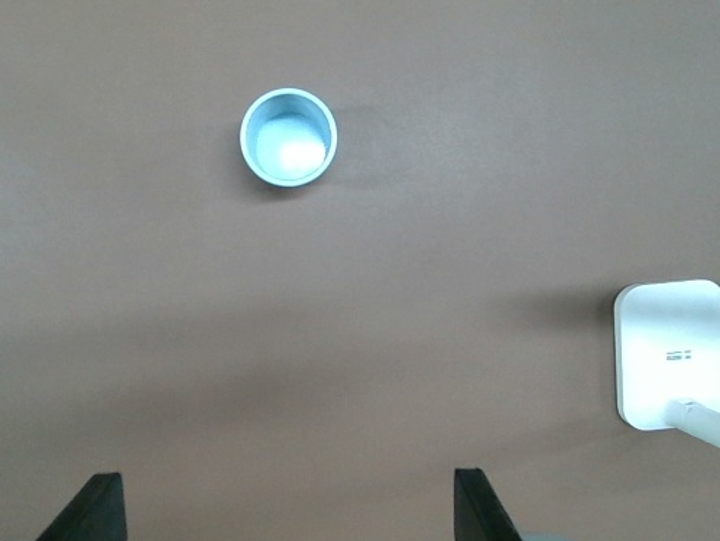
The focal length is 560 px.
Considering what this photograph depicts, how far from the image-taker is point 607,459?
2.197 ft

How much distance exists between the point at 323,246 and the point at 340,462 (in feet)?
0.827

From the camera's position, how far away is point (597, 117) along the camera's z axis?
0.630 metres

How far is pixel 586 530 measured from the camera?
0.677 m

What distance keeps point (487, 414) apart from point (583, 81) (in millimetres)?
386

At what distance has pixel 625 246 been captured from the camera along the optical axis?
64.6 centimetres

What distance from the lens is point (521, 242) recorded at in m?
0.638

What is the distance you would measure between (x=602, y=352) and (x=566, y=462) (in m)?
0.137

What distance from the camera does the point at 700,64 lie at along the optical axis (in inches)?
24.86

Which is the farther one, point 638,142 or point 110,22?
point 638,142

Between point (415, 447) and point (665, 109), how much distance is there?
1.544 ft

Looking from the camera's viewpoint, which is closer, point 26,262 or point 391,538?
point 26,262

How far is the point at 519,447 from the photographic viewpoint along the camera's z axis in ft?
2.170

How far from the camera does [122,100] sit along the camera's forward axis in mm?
593

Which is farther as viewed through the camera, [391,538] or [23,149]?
[391,538]

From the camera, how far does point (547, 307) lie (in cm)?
64.7

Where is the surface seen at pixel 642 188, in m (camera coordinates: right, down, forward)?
(0.314, -0.091, 0.641)

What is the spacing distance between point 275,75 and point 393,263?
24.2cm

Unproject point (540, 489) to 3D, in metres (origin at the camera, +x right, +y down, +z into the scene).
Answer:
(0.212, 0.259, 0.668)

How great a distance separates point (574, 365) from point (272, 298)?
1.165 ft

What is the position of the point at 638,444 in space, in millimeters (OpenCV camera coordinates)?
(326, 205, 670)
